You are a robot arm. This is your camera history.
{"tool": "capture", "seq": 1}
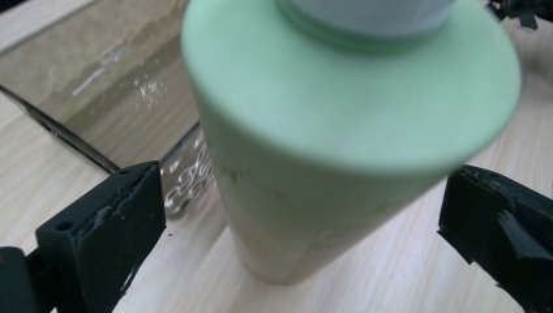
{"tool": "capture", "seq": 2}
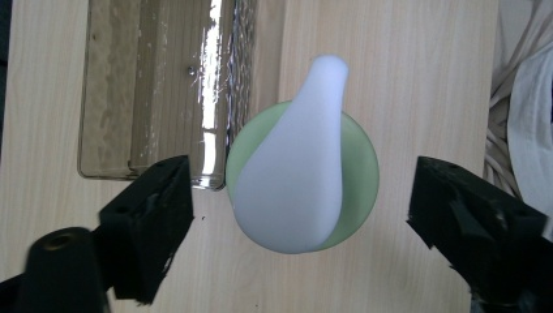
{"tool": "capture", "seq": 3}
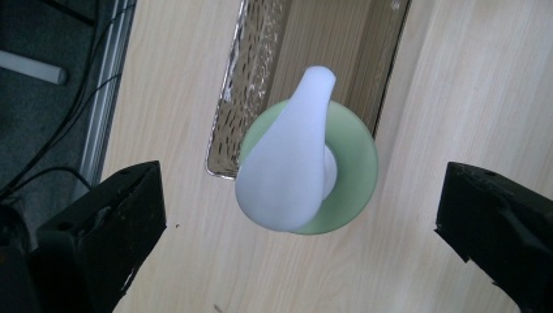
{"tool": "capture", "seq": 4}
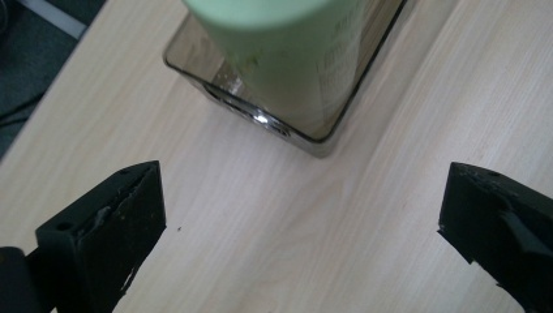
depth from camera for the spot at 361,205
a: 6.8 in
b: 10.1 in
b
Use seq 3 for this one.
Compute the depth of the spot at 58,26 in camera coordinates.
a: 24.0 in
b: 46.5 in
b
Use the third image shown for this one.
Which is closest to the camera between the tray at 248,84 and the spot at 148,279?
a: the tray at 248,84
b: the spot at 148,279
a
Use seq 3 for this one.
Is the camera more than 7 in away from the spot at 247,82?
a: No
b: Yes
b
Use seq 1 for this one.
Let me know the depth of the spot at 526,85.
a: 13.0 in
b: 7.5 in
a
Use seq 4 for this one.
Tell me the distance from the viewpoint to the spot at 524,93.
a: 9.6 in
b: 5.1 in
a
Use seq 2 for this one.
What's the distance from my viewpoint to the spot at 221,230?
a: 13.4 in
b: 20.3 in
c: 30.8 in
a
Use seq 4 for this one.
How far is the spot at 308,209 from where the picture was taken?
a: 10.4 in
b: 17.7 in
a
